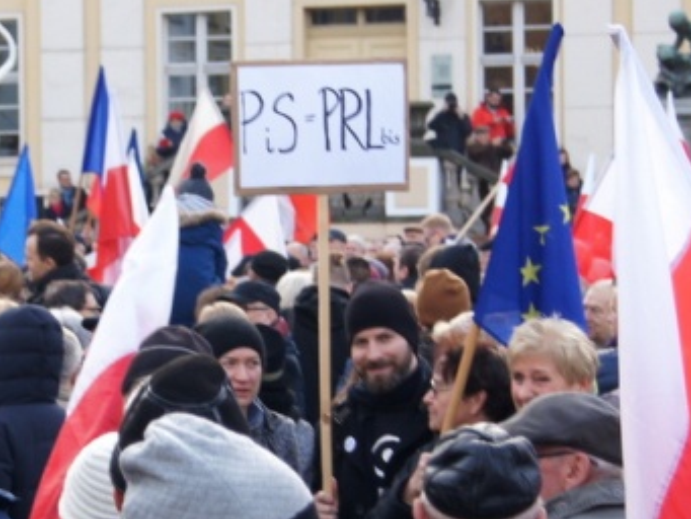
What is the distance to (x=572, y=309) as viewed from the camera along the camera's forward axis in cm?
805

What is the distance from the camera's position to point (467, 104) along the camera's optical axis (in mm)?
35409

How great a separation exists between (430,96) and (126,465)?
104 ft

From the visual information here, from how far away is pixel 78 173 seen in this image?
117ft

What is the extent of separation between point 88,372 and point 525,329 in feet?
4.06

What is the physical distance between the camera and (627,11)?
35173 millimetres

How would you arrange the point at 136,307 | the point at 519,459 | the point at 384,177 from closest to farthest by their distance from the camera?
1. the point at 519,459
2. the point at 136,307
3. the point at 384,177

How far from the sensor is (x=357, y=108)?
952 centimetres

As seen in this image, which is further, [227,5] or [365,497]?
[227,5]

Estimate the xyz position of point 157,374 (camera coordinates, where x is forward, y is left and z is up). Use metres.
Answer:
(5.20, 0.38, -0.23)

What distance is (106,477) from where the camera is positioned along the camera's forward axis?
4961 millimetres

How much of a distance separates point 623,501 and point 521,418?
0.99ft

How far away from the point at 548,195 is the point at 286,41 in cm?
2760

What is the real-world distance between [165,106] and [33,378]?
2827 centimetres

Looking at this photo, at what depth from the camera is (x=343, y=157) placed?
9.50 meters

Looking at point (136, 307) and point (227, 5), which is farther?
point (227, 5)

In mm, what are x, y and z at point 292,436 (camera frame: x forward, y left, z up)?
(8124, 165, -558)

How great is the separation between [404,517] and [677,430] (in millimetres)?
1195

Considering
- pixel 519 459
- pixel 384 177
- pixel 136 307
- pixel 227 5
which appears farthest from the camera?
pixel 227 5

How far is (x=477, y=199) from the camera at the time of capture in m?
31.3

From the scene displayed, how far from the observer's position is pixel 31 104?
36192mm

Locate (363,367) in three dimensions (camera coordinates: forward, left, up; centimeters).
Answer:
(811, -6, -34)
